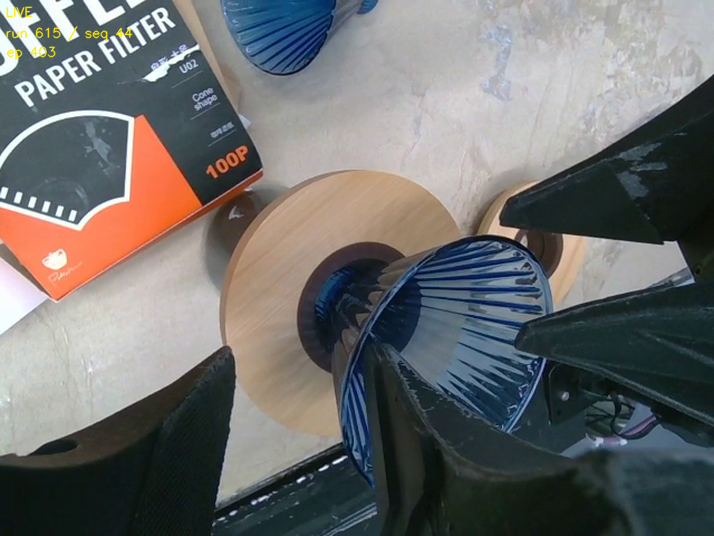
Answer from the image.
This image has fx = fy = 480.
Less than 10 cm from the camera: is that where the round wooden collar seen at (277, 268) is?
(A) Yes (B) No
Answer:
B
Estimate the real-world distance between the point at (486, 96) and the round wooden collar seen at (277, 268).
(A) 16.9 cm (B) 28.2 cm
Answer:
B
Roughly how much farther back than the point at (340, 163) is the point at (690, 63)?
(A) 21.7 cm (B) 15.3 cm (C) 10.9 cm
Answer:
B
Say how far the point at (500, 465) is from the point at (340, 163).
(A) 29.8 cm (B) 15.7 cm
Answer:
A
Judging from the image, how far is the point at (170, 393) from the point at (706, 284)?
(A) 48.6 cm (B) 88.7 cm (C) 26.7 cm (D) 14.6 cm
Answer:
D
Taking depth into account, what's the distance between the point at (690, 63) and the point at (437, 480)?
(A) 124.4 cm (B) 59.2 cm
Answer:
B
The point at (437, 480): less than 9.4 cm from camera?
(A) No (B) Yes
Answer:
B
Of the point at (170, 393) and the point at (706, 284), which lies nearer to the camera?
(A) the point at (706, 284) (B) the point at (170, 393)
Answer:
B
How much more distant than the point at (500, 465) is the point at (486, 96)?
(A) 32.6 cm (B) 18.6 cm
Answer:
A
